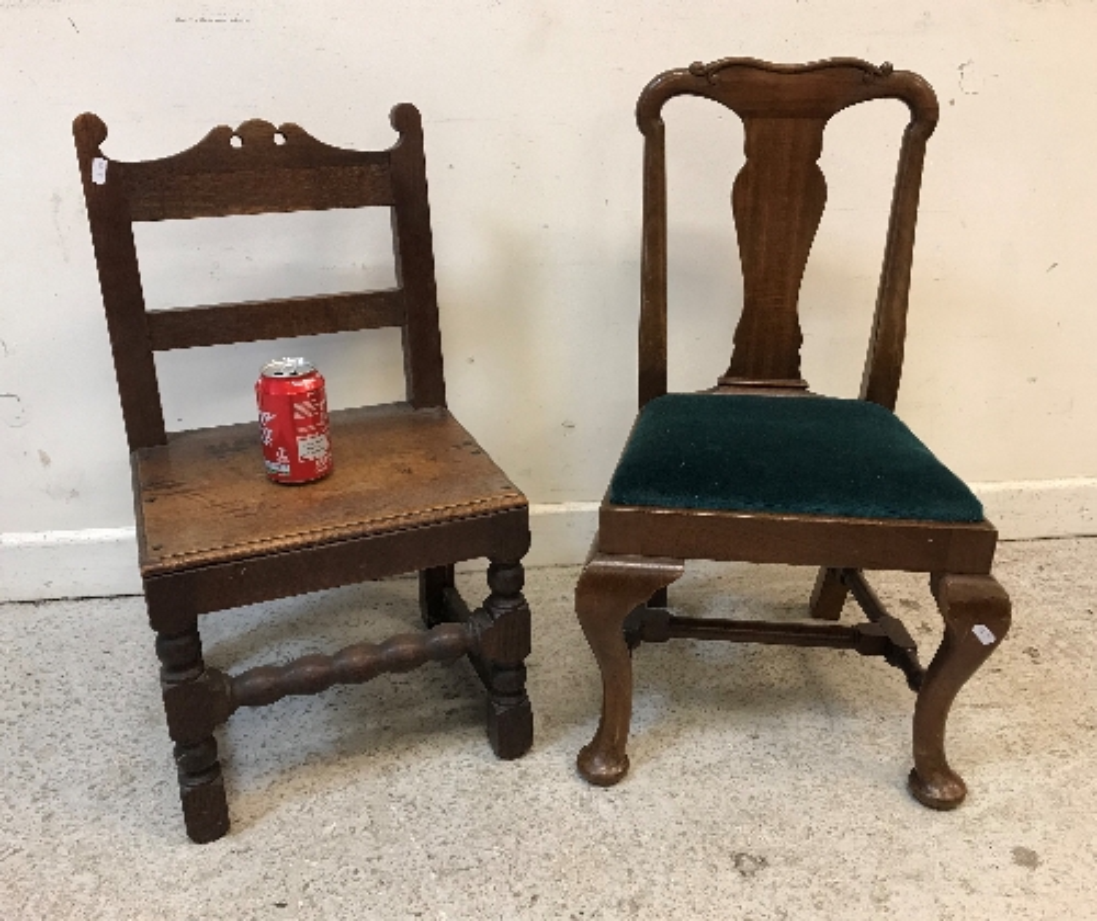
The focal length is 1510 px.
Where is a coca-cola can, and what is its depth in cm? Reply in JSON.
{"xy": [292, 422], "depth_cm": 135.5}
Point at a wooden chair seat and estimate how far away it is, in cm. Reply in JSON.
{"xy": [330, 509], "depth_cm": 134.2}
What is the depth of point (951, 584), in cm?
132.2
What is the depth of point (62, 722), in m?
1.534
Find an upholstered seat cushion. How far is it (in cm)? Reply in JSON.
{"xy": [786, 459], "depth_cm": 134.3}
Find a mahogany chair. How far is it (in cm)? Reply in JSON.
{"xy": [786, 435], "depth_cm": 139.0}
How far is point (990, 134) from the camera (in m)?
1.680
